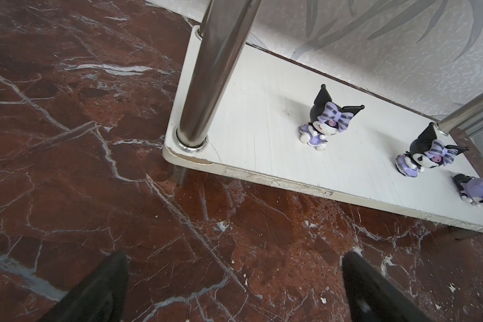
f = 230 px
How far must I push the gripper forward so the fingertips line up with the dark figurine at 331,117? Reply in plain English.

Along the tool axis, the dark figurine at 331,117 sits beyond the tool tip by 5.8 inches.

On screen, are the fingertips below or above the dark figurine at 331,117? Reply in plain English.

In the picture, the fingertips are below the dark figurine at 331,117.

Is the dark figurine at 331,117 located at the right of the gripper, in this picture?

yes

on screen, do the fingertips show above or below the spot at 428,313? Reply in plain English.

The fingertips appear above the spot at 428,313 in the camera image.

